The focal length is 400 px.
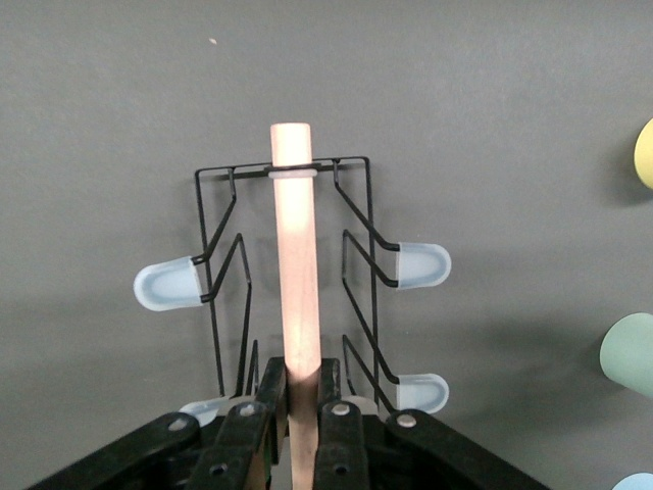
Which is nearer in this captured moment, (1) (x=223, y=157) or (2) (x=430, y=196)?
(1) (x=223, y=157)

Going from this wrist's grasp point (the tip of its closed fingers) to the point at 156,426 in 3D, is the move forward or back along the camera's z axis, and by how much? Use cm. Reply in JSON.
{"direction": "back", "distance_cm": 5.4}

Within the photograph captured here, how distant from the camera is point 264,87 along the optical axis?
31.3cm

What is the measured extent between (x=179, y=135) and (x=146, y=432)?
0.843 feet

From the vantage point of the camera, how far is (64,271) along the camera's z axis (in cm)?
31.7

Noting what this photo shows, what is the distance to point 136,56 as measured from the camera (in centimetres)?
29.8

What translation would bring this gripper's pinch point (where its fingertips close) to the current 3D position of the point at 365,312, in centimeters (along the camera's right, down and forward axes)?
(4.2, -0.6, 18.6)

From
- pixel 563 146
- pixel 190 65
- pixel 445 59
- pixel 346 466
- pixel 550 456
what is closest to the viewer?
pixel 346 466

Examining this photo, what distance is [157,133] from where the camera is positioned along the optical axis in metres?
0.309

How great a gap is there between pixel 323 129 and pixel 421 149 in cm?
8.5

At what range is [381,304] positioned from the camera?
353 millimetres

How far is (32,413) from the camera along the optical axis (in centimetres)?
33.2

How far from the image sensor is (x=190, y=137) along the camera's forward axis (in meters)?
0.313

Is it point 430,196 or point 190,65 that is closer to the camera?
point 190,65

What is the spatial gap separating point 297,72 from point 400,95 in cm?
8.6

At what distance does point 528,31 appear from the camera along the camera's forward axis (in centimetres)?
33.0

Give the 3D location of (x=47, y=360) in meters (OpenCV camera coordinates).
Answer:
(-0.235, 0.093, 0.327)

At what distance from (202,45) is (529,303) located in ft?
1.183

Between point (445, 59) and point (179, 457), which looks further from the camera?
point (445, 59)

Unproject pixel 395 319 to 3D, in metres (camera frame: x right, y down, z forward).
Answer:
(0.059, 0.063, 0.357)

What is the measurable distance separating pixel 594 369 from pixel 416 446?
1.258 feet

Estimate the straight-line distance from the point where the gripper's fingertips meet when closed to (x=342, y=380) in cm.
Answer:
20.0

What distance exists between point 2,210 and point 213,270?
0.166m

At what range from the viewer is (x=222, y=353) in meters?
0.344

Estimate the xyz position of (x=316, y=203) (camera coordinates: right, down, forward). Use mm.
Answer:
(-11, -38, 331)

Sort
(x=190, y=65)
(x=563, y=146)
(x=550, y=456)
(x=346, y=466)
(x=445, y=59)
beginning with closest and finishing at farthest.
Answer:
(x=346, y=466), (x=190, y=65), (x=445, y=59), (x=563, y=146), (x=550, y=456)

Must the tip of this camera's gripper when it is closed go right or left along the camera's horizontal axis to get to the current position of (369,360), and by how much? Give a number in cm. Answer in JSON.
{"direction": "right", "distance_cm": 4.7}
